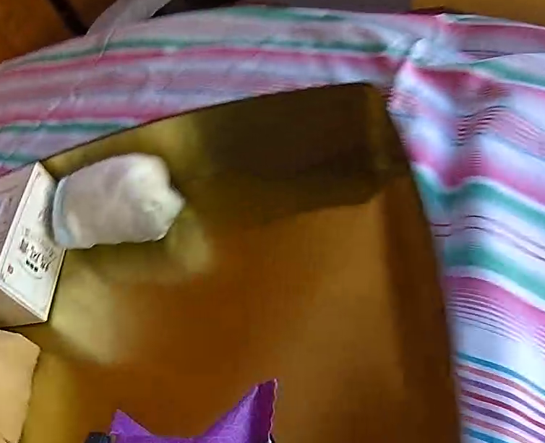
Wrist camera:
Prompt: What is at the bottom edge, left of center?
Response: It is a shiny purple item with pointed corners, perhaps a wrapper.

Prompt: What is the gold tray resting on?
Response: The gold tray is resting on a striped cloth.

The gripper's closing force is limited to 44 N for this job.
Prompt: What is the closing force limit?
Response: 44 N

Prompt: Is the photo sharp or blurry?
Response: The photo is somewhat blurry, with soft details.

Prompt: If I'm looking through this camera, how far away is the gold tray at (x=397, y=169) (centimetres)?
Response: It's 25 centimeters away.

